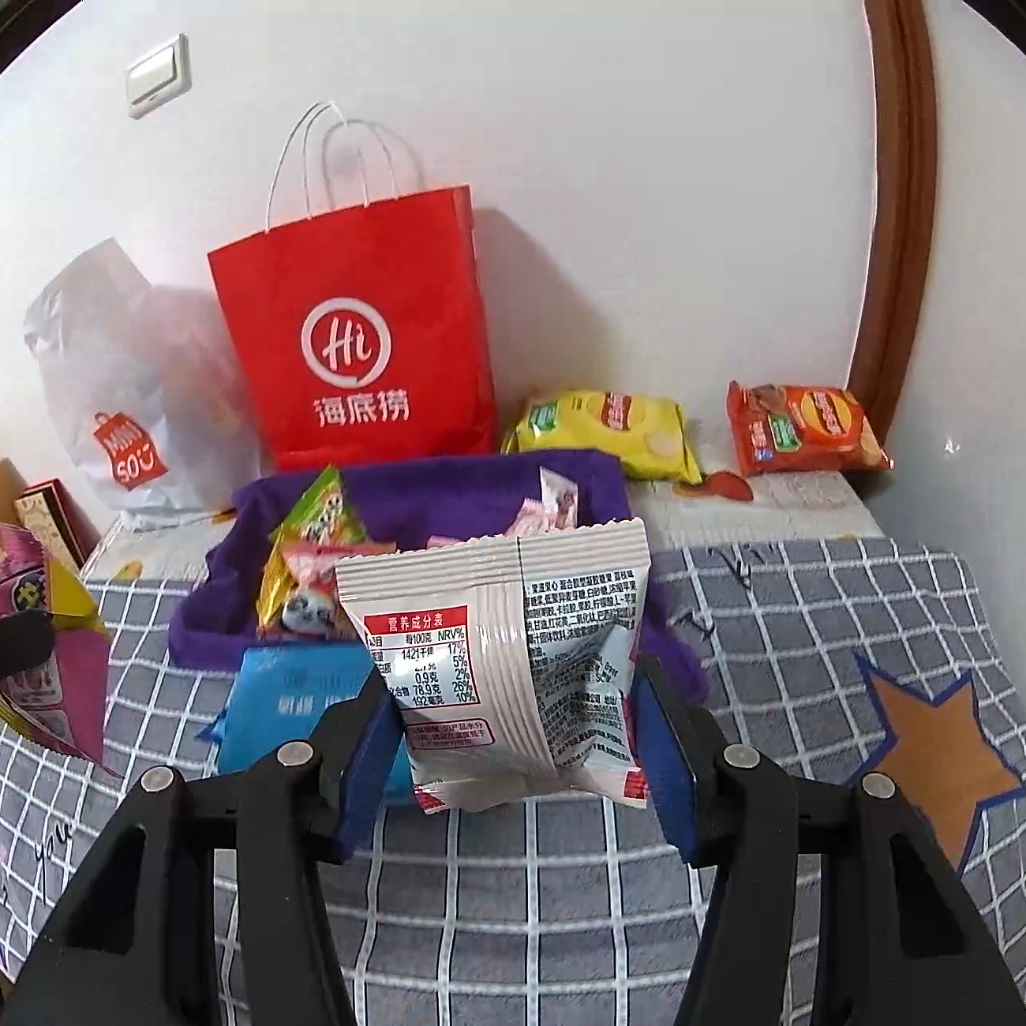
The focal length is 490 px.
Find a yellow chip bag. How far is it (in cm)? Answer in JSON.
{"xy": [638, 428], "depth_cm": 45.7}
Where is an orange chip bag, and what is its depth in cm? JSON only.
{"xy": [783, 425], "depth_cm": 44.9}
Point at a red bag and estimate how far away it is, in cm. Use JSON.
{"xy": [353, 315], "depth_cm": 36.0}
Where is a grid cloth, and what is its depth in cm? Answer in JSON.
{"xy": [541, 910], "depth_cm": 19.4}
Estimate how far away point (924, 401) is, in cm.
40.2
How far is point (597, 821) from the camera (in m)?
0.229
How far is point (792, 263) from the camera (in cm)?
41.6
